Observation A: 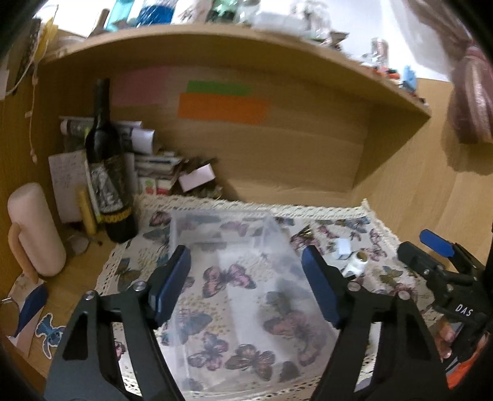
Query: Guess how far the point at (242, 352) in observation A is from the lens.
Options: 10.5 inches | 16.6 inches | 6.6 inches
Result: 6.6 inches
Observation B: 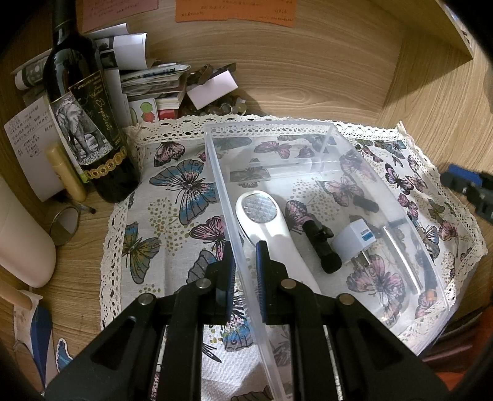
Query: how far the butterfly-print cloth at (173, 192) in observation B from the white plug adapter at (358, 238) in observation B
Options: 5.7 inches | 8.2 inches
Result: 8.2 inches
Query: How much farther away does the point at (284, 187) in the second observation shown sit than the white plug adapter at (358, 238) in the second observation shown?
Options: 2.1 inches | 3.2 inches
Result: 3.2 inches
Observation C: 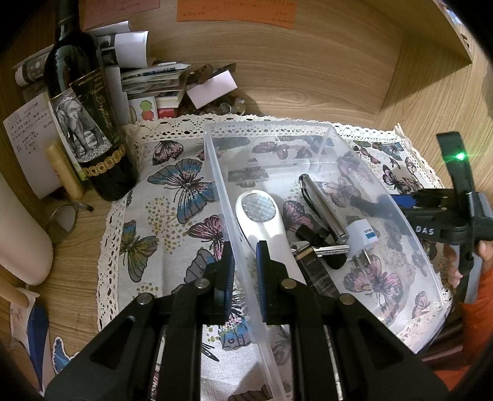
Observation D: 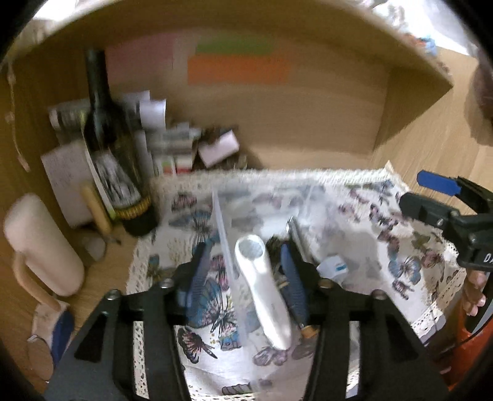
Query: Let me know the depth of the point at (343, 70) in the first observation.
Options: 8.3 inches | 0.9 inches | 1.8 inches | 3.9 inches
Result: 8.3 inches
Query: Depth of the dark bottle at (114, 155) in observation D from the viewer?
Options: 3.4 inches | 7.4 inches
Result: 7.4 inches
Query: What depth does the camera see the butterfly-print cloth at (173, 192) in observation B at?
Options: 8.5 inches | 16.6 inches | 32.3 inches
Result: 8.5 inches
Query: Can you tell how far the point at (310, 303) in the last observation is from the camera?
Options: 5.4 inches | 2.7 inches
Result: 2.7 inches
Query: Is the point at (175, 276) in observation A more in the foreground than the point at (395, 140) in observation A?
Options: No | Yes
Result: Yes
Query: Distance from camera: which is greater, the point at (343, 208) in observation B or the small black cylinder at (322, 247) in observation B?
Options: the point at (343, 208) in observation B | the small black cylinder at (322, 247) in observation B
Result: the point at (343, 208) in observation B
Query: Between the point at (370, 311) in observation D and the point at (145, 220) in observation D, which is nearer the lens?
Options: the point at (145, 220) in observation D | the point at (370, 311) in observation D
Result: the point at (370, 311) in observation D
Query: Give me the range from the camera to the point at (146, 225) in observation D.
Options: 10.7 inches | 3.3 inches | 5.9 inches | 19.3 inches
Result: 10.7 inches
